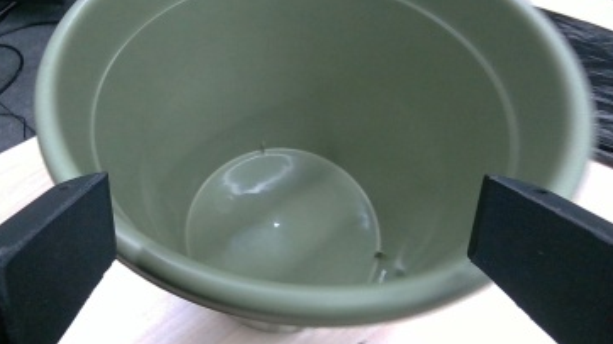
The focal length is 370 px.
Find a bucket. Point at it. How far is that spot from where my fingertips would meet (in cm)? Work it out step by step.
Where the fingertips would meet: at (290, 184), depth ≈ 11.4 cm
Bucket: at (307, 126), depth ≈ 23.8 cm
Ahead = object depth - fingertip depth = 23.8 - 11.4 = 12.4 cm
Right of the fingertips ≈ 2.1 cm
Down from the fingertips ≈ -2.9 cm
Distance = sqrt(ahead^2 + right^2 + down^2) = sqrt(12.4^2 + 2.1^2 + (-2.9)^2) = 12.9 cm
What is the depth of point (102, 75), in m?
0.180
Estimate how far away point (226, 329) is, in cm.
27.4
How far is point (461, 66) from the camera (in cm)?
18.7
